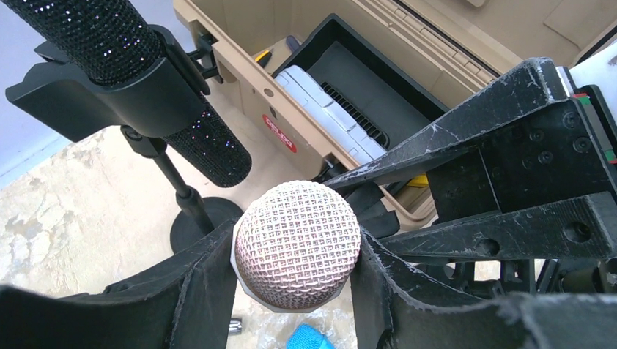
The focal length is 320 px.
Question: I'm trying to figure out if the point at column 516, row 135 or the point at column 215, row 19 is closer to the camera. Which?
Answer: the point at column 516, row 135

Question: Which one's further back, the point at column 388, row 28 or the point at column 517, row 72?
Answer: the point at column 388, row 28

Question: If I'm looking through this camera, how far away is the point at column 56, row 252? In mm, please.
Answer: around 426 millimeters

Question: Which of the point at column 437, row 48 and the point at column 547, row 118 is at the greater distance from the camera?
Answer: the point at column 437, row 48

